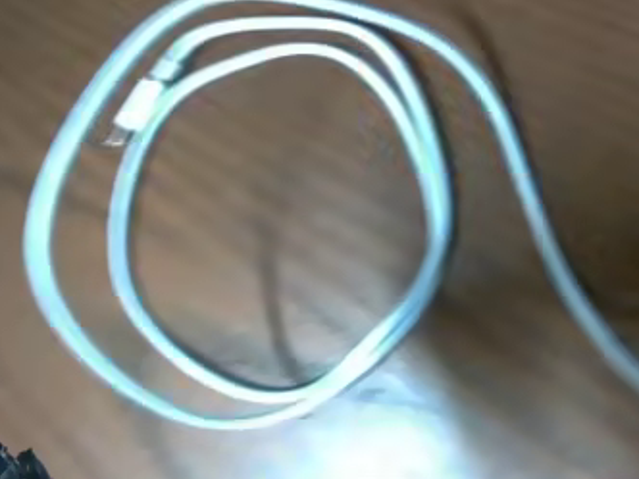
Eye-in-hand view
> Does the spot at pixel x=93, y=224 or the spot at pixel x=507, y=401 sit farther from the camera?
the spot at pixel x=93, y=224
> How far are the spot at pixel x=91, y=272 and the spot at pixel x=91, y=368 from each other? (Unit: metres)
about 0.031 m
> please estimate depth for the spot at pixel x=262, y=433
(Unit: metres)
about 0.178 m
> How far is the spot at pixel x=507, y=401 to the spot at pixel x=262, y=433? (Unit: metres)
about 0.070 m
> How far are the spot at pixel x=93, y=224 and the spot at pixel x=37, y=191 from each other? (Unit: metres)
about 0.027 m
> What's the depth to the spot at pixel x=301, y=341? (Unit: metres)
about 0.175 m
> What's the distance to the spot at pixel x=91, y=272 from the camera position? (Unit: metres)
about 0.206 m
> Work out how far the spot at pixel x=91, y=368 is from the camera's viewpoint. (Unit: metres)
about 0.204 m
